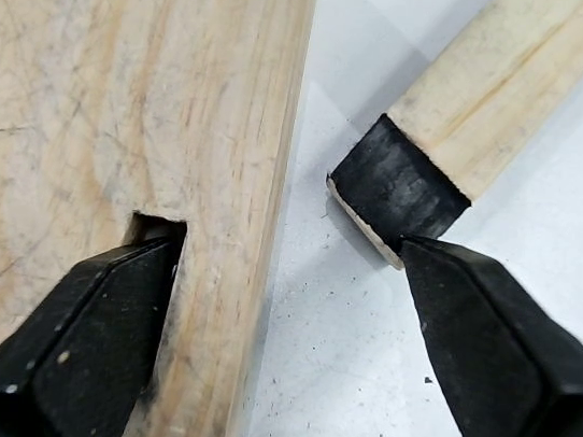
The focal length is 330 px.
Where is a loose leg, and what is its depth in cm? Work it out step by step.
Pixel: (487, 108)
Edges: (448, 47), (537, 130)
Apparent size = sqrt((537 - 448)**2 + (130 - 47)**2) = 122 px
Actual size ~ 3.5 cm
Depth = focal length * actual size / apparent size = 330 * 3.5 / 122 = 9.5 cm
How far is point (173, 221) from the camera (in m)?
0.09
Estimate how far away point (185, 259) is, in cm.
8.8
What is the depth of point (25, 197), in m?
0.10
